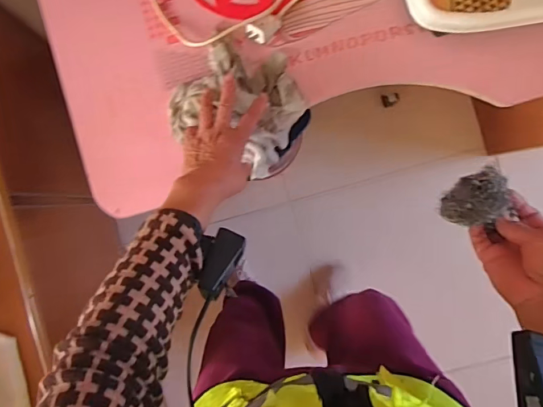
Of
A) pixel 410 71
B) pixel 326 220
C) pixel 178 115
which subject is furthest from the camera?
pixel 326 220

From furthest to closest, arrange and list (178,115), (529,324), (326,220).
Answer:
(326,220) → (178,115) → (529,324)

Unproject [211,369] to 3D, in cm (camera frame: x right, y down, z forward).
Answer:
(-10.2, 27.6, 70.9)

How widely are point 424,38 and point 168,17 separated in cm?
37.0

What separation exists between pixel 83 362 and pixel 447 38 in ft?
2.040

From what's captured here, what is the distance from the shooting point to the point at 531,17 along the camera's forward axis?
0.601 metres

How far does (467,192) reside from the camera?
53.0cm

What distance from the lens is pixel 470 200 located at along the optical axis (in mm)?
518

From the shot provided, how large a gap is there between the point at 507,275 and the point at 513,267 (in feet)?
0.036

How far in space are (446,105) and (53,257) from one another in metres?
1.202

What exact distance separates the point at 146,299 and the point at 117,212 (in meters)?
0.293

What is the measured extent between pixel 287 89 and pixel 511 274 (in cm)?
34.8

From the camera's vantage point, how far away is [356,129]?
1427 millimetres

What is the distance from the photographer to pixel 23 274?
0.617 meters

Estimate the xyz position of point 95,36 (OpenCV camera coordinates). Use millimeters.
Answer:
(-261, -248, 602)

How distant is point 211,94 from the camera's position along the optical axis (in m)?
0.571

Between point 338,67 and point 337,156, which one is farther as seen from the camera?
point 337,156

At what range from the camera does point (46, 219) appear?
70.9 cm

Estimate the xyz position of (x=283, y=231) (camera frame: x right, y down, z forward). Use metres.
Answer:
(0.032, 0.087, 1.364)

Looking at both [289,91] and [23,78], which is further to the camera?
[23,78]

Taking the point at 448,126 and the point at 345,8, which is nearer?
the point at 345,8

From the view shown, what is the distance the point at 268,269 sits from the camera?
4.350ft
